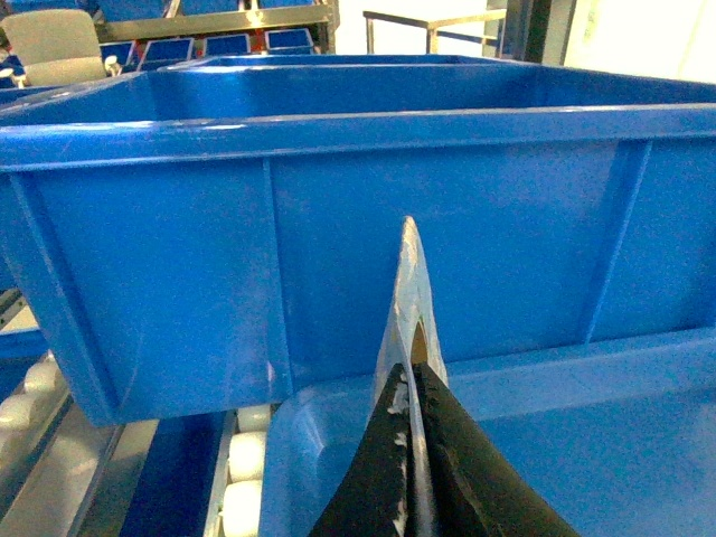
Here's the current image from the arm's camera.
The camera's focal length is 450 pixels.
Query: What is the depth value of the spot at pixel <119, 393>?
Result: 0.253 m
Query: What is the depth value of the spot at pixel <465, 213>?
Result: 0.233 m
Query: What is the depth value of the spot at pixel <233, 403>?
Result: 0.271 m
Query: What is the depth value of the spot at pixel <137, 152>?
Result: 0.184 m
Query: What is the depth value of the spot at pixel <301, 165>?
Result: 0.203 m
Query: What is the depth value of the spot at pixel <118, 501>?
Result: 0.249 m
